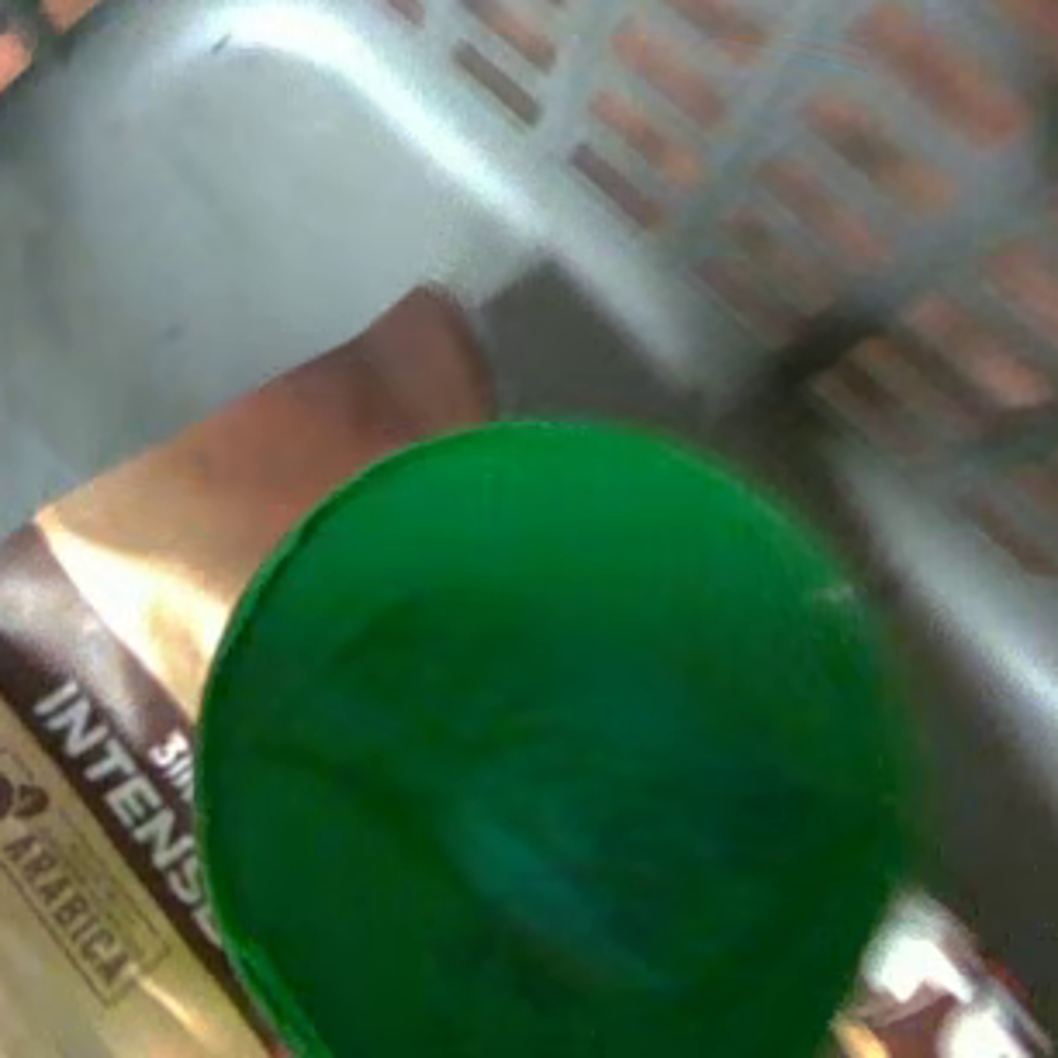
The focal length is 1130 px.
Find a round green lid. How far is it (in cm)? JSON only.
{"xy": [551, 783], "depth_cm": 10.7}
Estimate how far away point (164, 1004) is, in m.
0.154
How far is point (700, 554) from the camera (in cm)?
11.0
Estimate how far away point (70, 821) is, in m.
0.161
